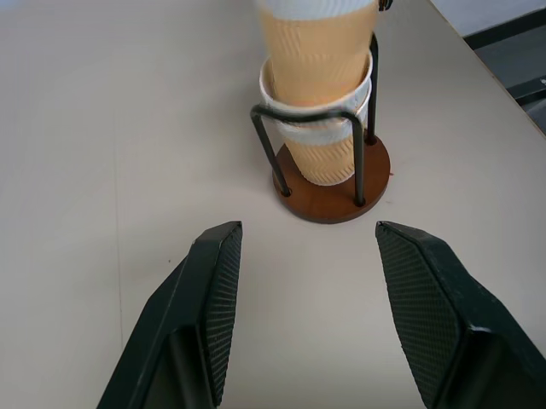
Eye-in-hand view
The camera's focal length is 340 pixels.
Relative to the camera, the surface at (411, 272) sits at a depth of 7.9 cm.
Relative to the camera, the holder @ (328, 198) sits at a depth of 27.9 cm.
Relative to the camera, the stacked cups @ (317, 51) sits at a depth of 16.9 cm.
